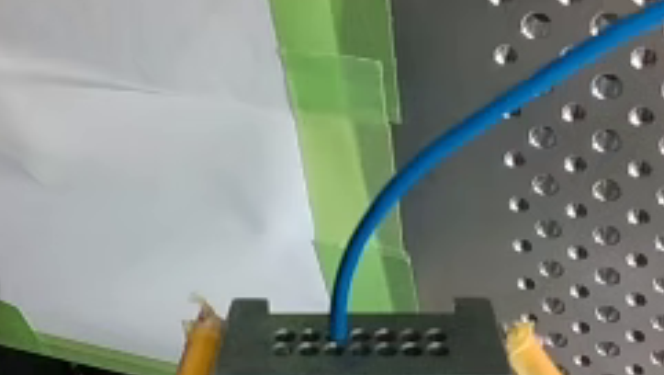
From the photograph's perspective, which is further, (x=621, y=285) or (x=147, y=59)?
(x=147, y=59)

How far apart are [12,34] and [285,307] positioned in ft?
0.568

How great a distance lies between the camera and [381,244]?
33.7 centimetres

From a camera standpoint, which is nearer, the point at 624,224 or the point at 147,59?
the point at 624,224

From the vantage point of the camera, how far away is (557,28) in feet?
0.808

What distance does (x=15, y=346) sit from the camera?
1.825 ft

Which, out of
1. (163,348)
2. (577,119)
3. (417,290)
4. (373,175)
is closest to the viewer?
(577,119)

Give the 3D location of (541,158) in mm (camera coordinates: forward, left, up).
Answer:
(278, -70, 10)

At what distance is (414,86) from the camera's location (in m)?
0.281

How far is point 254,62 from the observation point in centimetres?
30.5

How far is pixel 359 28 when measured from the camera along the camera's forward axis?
10.85 inches

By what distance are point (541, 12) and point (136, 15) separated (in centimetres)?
15.6

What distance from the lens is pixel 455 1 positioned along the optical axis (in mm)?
255

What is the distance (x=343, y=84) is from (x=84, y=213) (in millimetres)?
198

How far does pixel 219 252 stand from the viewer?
390mm

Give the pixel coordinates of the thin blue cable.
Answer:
(635,26)

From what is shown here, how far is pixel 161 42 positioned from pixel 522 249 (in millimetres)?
159

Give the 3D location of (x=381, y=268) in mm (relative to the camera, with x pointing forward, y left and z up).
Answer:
(346, -21, -34)
